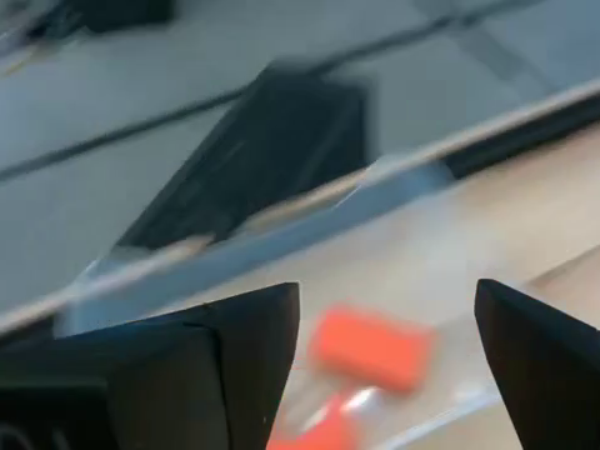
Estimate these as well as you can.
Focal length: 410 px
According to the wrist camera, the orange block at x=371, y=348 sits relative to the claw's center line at 7.9 cm down.
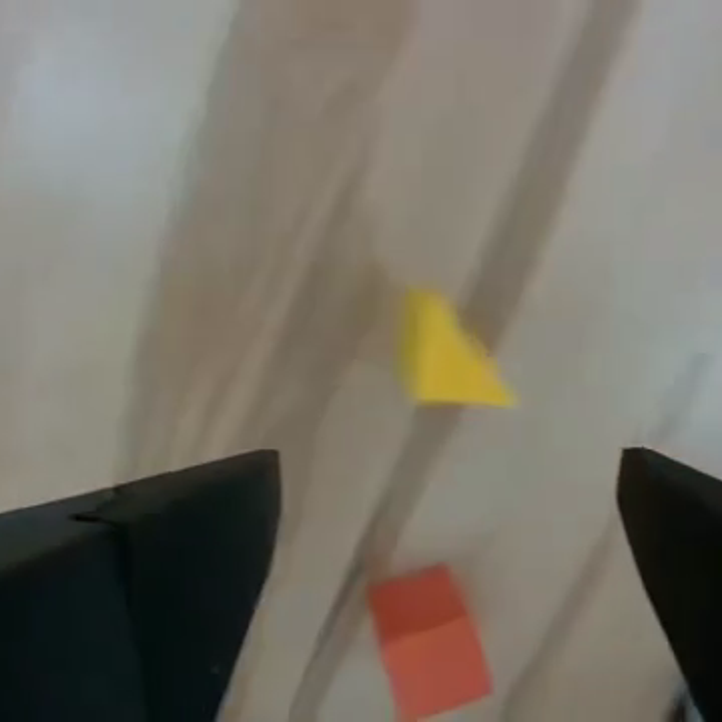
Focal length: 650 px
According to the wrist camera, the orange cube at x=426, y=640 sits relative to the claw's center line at 9.0 cm down.
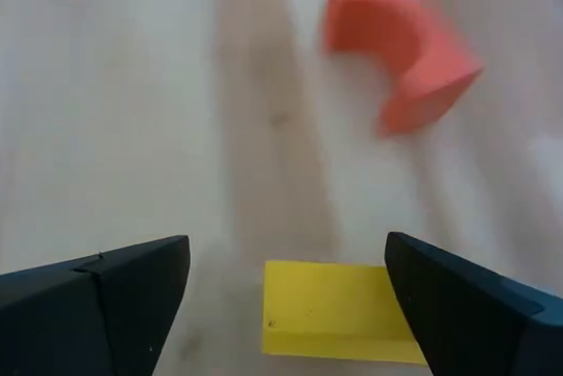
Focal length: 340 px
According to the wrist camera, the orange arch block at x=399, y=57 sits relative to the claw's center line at 5.9 cm up.
